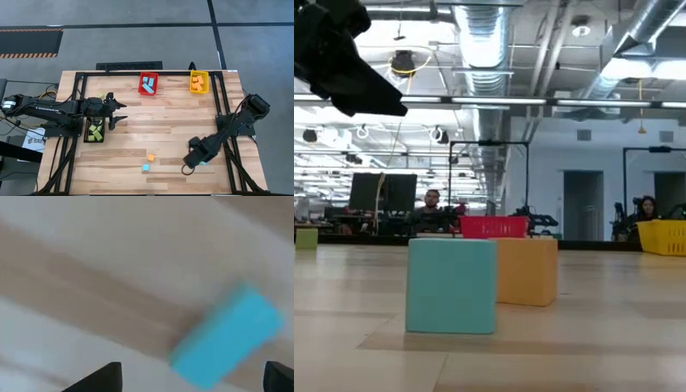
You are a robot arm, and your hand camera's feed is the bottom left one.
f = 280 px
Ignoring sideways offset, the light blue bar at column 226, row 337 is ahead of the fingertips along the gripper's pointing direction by 3.1 centimetres.
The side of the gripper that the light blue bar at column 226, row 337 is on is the right.
